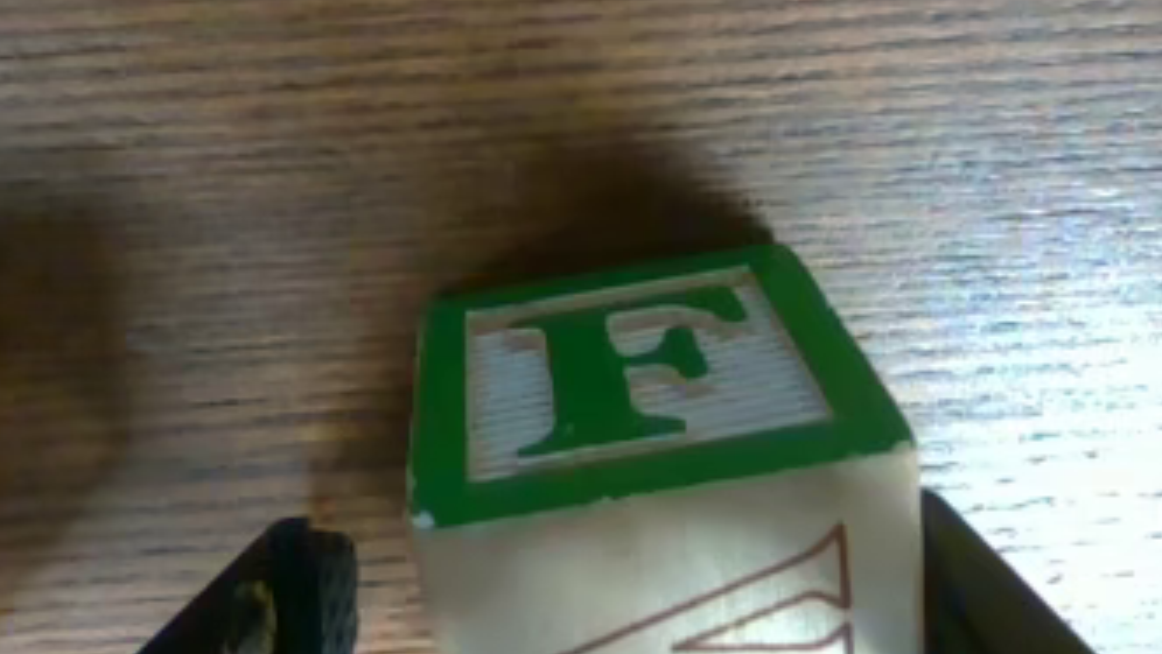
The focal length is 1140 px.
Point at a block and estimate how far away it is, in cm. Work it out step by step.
Position in the image: (663, 452)
Edges: (419, 537), (919, 520)
Size in the image = sqrt((919 - 419)**2 + (537 - 520)**2) = 500 px
Physical size ~ 2.9 cm
Distance from the camera = focal length * physical size / size in the image = 1140 * 2.9 / 500 = 6.6 cm
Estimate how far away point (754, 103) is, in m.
0.089
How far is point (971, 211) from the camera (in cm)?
9.4
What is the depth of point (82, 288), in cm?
8.9
